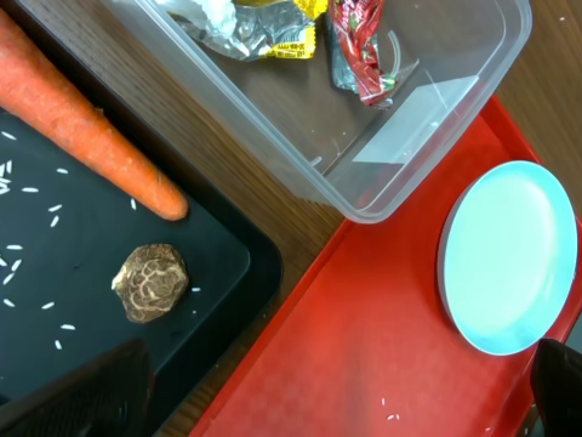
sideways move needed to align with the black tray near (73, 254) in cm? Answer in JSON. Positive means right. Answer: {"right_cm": -15.6}
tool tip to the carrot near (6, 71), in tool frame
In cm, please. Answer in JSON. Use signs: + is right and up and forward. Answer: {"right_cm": -15.4, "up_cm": 5.5, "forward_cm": 11.8}
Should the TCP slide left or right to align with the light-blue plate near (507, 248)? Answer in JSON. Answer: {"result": "right"}
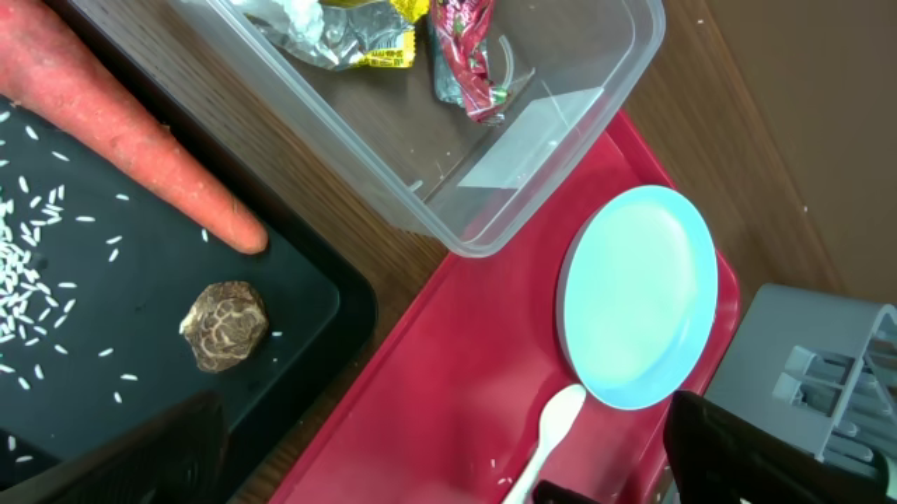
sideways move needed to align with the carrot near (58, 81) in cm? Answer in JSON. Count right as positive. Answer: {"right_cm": -15.4}
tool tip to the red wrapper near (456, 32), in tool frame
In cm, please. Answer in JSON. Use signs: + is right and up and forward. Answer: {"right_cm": 0.4, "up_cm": 7.2, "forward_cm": 24.0}
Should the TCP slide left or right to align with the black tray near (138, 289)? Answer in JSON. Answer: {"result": "left"}
